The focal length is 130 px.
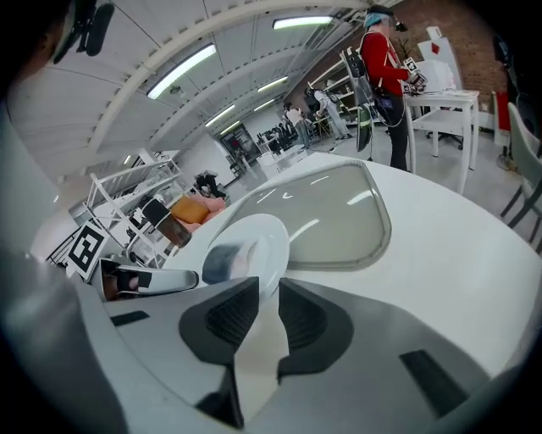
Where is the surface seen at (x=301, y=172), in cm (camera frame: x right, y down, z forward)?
(9.8, -12.6, 37.1)

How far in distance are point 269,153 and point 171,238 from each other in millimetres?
2435

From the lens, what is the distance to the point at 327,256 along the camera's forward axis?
140 millimetres

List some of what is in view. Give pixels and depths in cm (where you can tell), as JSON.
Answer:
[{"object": "plate", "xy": [258, 242]}, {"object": "tray", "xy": [323, 211], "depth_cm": 20.0}]

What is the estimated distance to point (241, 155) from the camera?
453.1cm

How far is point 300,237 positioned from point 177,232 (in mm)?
498

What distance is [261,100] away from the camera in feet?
13.345

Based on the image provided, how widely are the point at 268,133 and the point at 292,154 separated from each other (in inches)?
120.51

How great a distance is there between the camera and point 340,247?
13.7 cm

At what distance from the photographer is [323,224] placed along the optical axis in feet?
0.588

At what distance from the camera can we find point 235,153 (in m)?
4.483

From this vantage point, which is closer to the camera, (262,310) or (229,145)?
(262,310)

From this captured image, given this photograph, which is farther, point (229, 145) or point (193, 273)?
point (229, 145)

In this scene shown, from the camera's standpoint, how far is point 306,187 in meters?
0.285

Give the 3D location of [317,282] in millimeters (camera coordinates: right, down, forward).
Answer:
(52, 76, 126)

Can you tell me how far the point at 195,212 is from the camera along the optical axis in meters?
1.788

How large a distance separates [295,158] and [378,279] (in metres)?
2.666

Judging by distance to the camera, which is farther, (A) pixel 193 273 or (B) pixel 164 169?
(B) pixel 164 169
